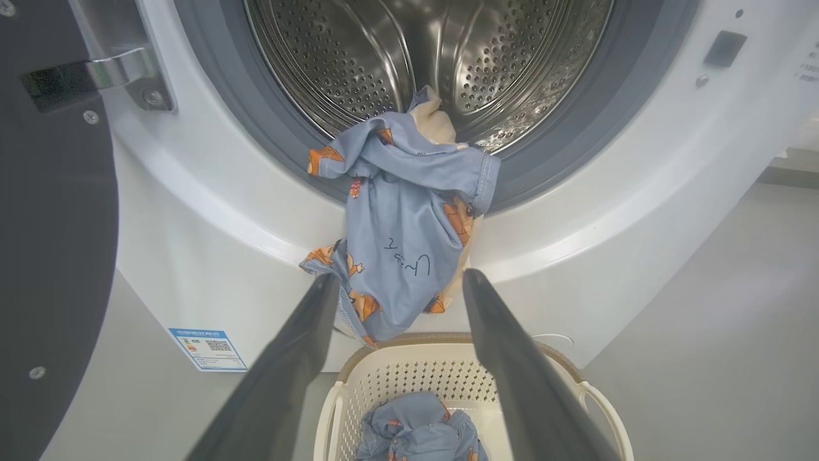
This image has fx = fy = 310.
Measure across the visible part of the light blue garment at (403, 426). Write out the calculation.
Actual size ≈ 14.6 cm
Edge pixels: (362, 426), (474, 426)
Size in pixels = 474 - 362 = 112 px
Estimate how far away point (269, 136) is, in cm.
23.9
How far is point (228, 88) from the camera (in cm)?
21.3
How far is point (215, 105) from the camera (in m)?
0.221
